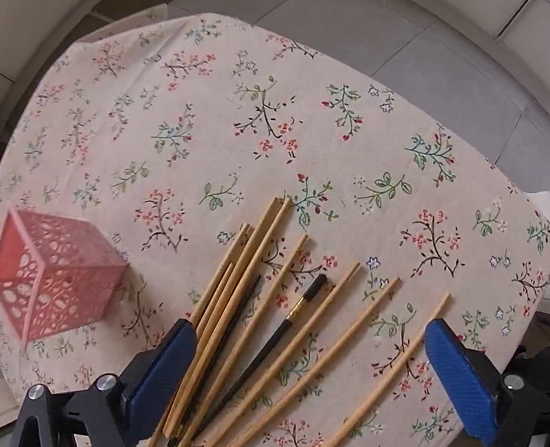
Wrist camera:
Measure the spot at pixel x=483, y=330 to the spot at pixel x=357, y=351, straight line. Use centimetres.
=> 11 cm or so.
Is it more than 40 cm from the camera to the spot at pixel x=483, y=330? (Y/N)
=> N.
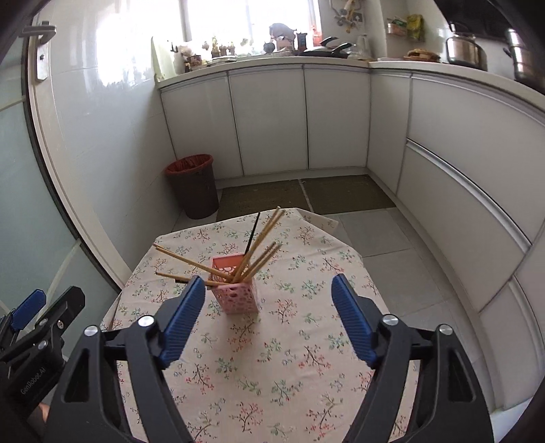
Measure the spot at pixel x=325, y=214 to the spot at pixel x=101, y=212, straight line. Use centimetres.
=> 99 cm or so.
Is it more than 200 cm from the camera to the spot at pixel x=325, y=214? (Y/N)
=> N.
